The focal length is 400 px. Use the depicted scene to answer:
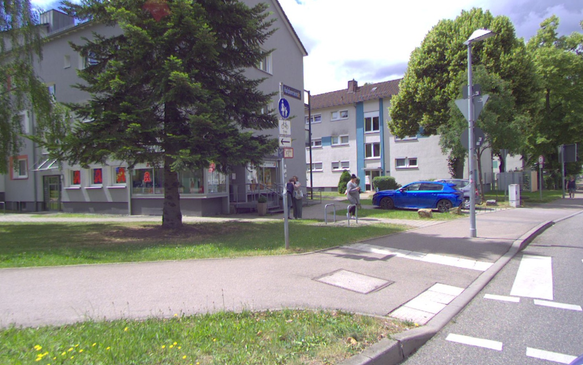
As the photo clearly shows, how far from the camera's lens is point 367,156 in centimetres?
4143

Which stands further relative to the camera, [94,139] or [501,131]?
[501,131]

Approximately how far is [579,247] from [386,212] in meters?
7.95

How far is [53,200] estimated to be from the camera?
22.0 metres

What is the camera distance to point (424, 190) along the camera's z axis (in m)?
19.8

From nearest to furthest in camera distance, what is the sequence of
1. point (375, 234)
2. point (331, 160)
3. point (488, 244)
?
point (488, 244), point (375, 234), point (331, 160)

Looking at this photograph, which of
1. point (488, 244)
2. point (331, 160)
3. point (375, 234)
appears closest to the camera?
point (488, 244)

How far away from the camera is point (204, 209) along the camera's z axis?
1707 cm

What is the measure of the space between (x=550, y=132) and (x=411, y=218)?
34.2 m

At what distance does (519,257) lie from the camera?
859cm

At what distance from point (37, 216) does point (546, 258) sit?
68.0ft

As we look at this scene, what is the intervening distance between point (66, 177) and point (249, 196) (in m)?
10.7

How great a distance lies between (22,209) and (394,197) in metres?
22.5

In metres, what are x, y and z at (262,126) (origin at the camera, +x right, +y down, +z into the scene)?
(-0.98, -1.74, 12.80)

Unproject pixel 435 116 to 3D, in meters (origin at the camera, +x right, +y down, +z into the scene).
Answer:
(10.49, -4.66, 30.39)

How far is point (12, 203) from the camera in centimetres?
2364

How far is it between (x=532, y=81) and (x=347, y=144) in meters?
17.5

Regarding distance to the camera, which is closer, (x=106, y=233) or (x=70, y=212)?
(x=106, y=233)

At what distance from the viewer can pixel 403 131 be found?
33.4 m

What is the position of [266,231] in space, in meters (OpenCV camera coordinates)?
(-0.75, 1.35, 11.47)

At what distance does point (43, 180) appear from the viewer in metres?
22.5

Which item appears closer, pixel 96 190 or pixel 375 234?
pixel 375 234

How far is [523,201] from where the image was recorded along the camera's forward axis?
23.9m
